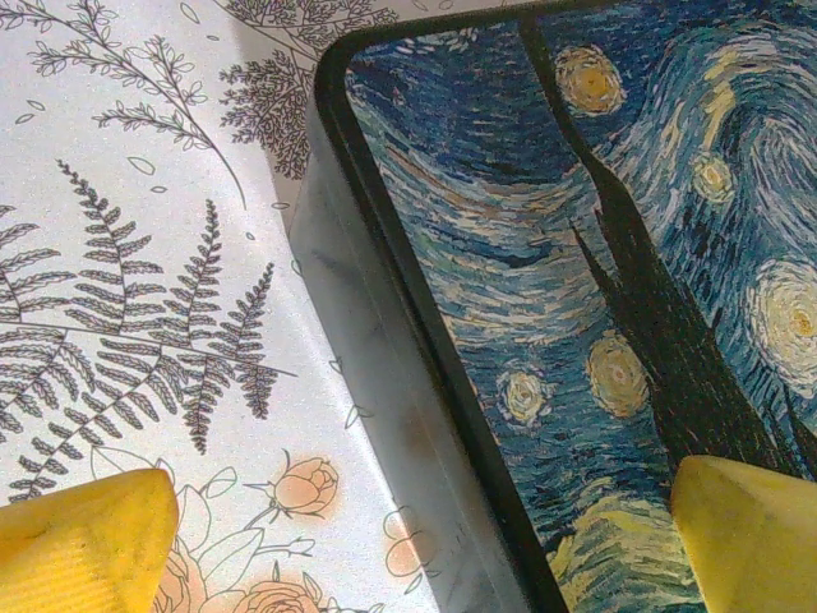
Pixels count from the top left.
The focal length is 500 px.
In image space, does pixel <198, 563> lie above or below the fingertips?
Below

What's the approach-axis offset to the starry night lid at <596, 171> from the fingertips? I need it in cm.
3.5 centimeters

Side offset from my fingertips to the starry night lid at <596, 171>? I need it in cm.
Right 3.6 centimeters

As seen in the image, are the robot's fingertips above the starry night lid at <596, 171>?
No

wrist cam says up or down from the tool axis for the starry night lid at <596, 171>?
Up

